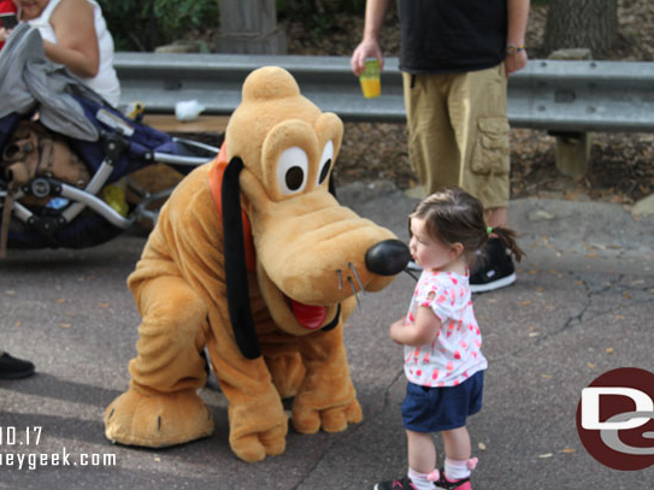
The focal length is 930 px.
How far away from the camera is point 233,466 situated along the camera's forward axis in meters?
3.45

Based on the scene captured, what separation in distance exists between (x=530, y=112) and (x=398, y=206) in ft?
3.64

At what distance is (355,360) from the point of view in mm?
4371

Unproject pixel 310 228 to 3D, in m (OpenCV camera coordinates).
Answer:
(-0.06, -0.06, 3.21)

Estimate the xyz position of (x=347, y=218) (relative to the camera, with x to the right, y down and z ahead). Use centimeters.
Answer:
(7, -9, 325)

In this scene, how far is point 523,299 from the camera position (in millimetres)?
4994

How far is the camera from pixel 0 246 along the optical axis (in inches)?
213

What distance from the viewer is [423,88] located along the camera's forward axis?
520cm

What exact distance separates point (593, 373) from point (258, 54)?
12.5 feet

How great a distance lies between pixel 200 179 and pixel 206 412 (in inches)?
36.0

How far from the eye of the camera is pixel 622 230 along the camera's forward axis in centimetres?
588

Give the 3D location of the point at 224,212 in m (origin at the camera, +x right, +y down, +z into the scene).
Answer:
(-0.37, -0.12, 3.34)

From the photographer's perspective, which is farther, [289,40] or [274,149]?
[289,40]

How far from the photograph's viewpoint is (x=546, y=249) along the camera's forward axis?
571 centimetres

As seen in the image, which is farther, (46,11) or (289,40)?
(289,40)

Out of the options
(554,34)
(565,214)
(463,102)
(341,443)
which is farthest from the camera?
(554,34)

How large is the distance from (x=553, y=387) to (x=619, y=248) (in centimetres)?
194

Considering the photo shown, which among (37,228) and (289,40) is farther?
(289,40)

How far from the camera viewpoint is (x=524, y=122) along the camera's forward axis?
6.10m

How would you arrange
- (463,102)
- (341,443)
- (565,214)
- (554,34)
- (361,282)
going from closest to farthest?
(361,282), (341,443), (463,102), (565,214), (554,34)

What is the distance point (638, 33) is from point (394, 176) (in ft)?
11.7

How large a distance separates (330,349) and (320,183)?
678 millimetres

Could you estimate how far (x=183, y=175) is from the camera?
562 centimetres
